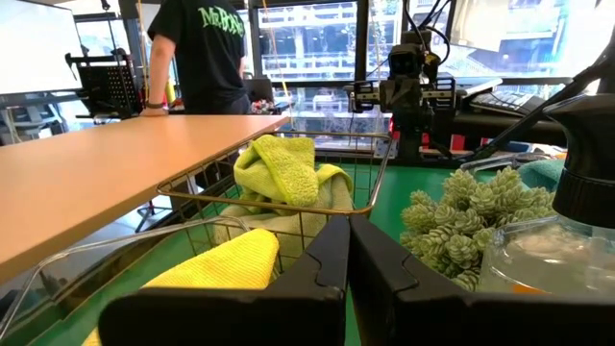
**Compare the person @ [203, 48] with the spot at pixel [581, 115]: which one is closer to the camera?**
the spot at pixel [581, 115]

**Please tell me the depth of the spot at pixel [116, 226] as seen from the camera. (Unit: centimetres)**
55.1 cm

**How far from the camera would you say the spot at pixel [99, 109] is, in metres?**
2.343 m

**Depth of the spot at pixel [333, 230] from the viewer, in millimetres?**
92 mm

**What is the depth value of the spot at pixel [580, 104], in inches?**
5.4 in

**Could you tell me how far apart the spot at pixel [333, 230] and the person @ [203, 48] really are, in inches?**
60.0 in

